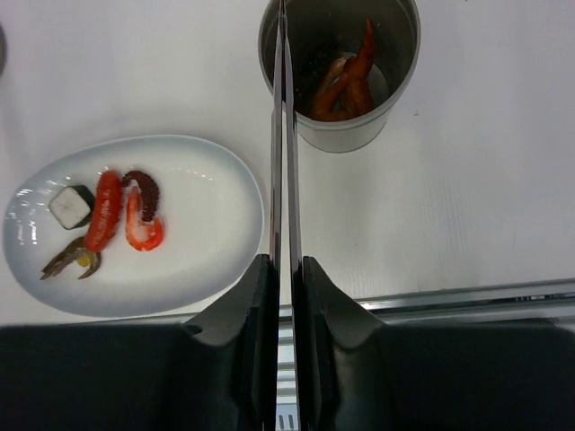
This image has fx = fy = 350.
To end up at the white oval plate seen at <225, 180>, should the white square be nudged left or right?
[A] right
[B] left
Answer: A
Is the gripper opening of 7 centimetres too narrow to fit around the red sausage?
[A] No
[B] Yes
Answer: A
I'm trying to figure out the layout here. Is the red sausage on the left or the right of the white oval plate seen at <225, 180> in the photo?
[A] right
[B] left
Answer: B
